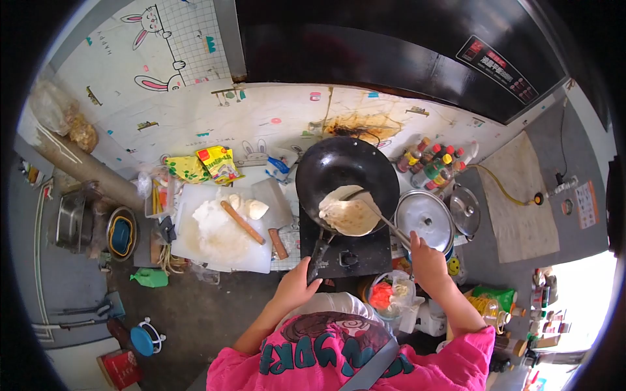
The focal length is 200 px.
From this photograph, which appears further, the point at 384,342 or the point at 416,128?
the point at 416,128

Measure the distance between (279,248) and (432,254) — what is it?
0.51 metres

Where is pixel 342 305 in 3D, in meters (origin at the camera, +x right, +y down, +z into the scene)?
(0.063, 0.236, 0.438)

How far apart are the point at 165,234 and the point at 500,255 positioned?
5.431ft

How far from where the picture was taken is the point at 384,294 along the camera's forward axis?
0.92 metres

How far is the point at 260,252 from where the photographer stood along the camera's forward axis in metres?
0.70

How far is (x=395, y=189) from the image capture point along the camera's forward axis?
1.968ft

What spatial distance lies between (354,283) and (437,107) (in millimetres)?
1185

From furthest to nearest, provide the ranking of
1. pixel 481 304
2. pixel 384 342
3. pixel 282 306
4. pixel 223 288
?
1. pixel 223 288
2. pixel 481 304
3. pixel 282 306
4. pixel 384 342

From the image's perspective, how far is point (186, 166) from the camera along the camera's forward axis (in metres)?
0.63

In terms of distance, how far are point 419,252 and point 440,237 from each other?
1.389 ft

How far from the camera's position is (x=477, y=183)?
88.3cm

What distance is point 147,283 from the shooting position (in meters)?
0.93

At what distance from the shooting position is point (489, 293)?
2.292 feet

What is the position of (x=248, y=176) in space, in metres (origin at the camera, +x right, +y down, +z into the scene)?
(-0.277, -0.122, 0.789)

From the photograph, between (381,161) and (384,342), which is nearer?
(384,342)

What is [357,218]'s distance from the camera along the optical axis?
622mm

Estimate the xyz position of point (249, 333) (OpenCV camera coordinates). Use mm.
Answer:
(-140, 268, 348)

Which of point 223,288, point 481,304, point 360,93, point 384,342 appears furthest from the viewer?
point 223,288

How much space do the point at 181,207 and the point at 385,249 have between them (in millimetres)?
842

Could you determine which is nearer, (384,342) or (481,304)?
(384,342)

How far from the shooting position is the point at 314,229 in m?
0.66

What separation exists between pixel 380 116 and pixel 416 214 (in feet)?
1.28
